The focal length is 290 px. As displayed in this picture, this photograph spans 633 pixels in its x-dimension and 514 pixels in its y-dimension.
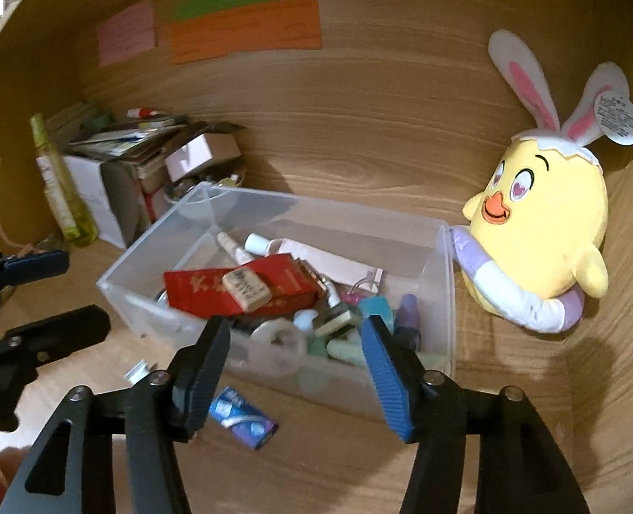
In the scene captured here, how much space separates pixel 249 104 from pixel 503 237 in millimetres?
320

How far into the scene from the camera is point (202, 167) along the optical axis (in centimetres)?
32.0

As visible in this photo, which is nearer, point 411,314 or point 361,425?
point 361,425

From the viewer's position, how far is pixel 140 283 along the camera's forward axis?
222 mm

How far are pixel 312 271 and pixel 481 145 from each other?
240 mm

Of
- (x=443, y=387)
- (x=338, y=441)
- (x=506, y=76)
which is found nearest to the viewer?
(x=443, y=387)

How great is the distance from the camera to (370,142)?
0.32 m

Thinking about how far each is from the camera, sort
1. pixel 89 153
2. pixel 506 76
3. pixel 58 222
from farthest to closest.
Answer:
pixel 58 222 > pixel 89 153 > pixel 506 76

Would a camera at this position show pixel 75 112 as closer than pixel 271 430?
No

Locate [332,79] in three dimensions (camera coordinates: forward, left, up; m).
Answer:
(0.276, -0.022, 0.198)

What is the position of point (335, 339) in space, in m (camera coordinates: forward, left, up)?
(0.222, -0.015, -0.066)

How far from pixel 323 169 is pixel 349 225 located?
0.384 ft

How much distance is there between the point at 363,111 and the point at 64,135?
0.46m

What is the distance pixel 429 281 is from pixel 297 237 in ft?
0.47

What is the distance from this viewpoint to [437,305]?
7.88 inches

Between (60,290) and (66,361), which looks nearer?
(66,361)

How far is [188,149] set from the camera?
0.30m

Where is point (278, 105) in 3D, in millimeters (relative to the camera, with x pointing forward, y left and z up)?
(313, 43, 186)

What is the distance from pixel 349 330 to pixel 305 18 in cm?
31.9

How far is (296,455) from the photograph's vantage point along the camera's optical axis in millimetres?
167

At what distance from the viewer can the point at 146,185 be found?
317 mm

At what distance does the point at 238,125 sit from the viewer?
34.3cm

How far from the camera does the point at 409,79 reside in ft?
0.83
